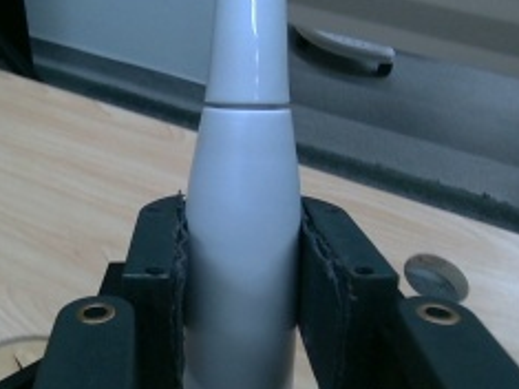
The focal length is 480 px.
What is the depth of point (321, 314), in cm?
8.4
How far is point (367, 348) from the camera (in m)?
0.075
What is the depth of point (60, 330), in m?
0.066
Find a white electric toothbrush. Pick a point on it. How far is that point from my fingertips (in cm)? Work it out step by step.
Where the fingertips would meet: at (235, 233), depth ≈ 11.2 cm
White electric toothbrush: at (241, 200), depth ≈ 8.8 cm
Ahead = object depth − fingertip depth = 8.8 − 11.2 = -2.4 cm
Right of the fingertips ≈ -0.1 cm
Down from the fingertips ≈ -0.7 cm
Total distance = √(ahead² + right² + down²) = √((-2.4)² + (-0.1)² + (-0.7)²) = 2.5 cm
